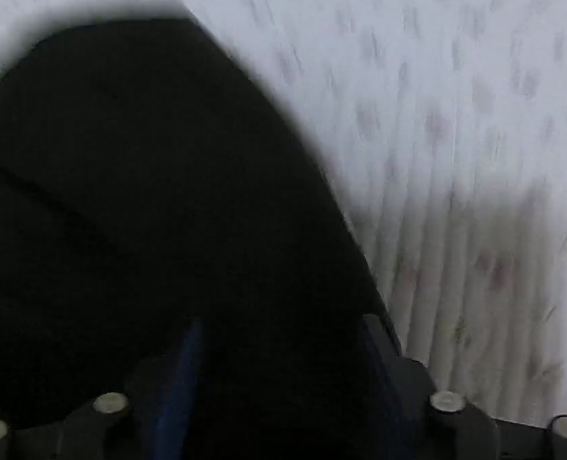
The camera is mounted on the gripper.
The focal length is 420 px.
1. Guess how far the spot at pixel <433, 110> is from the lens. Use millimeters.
About 183 millimeters.
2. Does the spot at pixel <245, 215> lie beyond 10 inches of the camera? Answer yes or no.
No.
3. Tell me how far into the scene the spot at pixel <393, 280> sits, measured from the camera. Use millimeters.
About 163 millimeters.
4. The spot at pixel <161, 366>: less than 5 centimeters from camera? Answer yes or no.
No.
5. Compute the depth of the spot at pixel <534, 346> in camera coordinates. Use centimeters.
About 13.9 centimeters.
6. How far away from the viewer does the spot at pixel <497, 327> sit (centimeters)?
About 14.6 centimeters.
